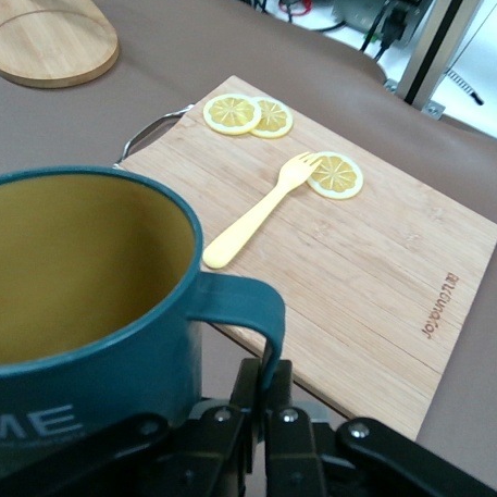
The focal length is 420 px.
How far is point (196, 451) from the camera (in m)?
0.098
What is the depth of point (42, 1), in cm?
49.8
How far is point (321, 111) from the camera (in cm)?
47.0
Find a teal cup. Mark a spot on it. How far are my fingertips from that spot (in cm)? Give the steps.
Where the fingertips would meet: at (266, 399), depth ≈ 16.4 cm
Teal cup: at (77, 293), depth ≈ 14.7 cm
Ahead = object depth - fingertip depth = 14.7 - 16.4 = -1.7 cm
Right of the fingertips ≈ -6.5 cm
Down from the fingertips ≈ -4.4 cm
Straight-line distance = √(ahead² + right² + down²) = √((-1.7)² + (-6.5)² + (-4.4)²) = 8.0 cm
